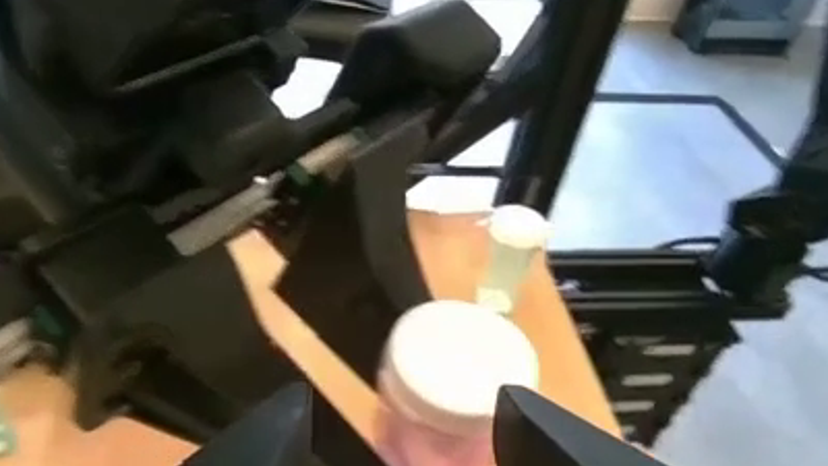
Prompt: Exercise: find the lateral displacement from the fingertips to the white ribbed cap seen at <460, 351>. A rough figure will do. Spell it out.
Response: Right by one centimetre

